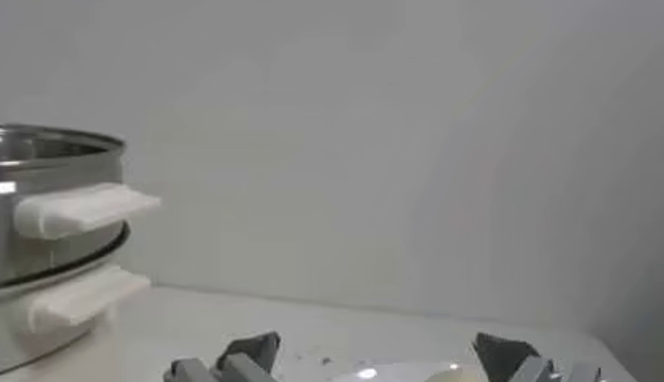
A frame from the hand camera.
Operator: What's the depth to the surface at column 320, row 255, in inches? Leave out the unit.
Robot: 26.6
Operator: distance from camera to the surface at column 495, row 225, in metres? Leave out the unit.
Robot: 0.622
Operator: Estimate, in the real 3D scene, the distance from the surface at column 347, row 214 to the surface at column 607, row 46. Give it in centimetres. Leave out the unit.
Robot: 35.2
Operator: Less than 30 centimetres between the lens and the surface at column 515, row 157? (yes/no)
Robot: no
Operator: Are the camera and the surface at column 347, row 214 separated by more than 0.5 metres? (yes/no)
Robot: yes
